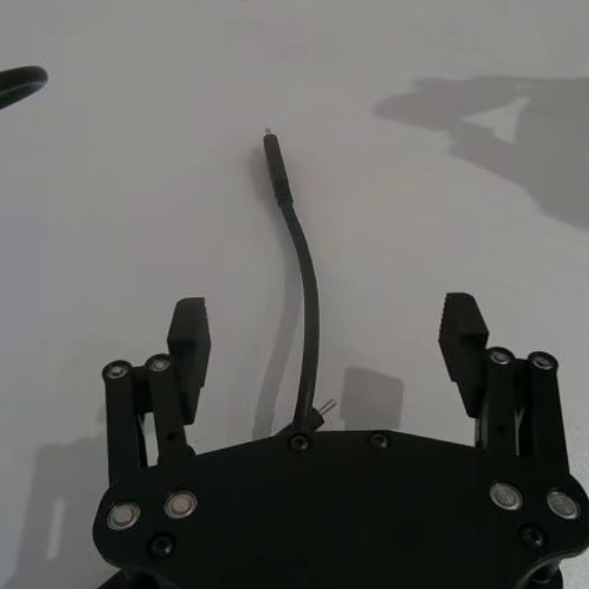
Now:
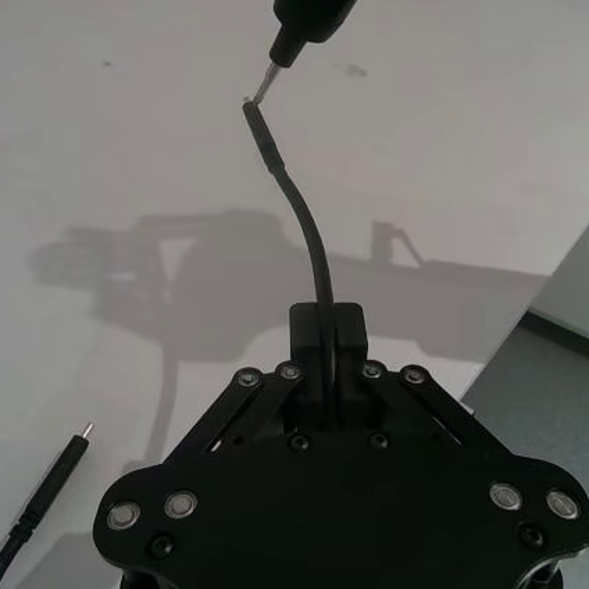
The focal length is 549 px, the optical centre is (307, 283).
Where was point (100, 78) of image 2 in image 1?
[232, 14]
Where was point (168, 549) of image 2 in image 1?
on the gripper
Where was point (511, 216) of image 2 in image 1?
out of view
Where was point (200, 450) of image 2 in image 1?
on the gripper
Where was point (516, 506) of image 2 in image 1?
on the gripper
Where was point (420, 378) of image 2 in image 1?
on the gripper
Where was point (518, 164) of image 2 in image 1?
out of view
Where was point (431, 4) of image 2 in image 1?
out of view
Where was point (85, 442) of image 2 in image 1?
hidden
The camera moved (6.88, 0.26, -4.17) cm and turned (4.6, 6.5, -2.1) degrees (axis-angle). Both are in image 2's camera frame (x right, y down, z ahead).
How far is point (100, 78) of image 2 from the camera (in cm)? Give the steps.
In image 1: (232, 14)
Lens distortion: small
Without the rotation = (232, 14) rotated by (-4.6, -6.5, 2.1) degrees = (180, 58)
Parallax in x = 180 − 100 = 80 px
Pixels from centre = 180 − 307 = -127 px
Depth = (focal length × move right − pixels from centre × move ahead) / parallax = (549 × 6.88 − (-127) × (-4.17)) / 80 = (3777.12 − 529.59) / 80 = 3247.53 / 80 = 40.6 cm
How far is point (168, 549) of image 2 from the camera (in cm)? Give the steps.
In image 1: it moves with the camera, so can't triangulate
Depth by eye ≈ 8.8 cm
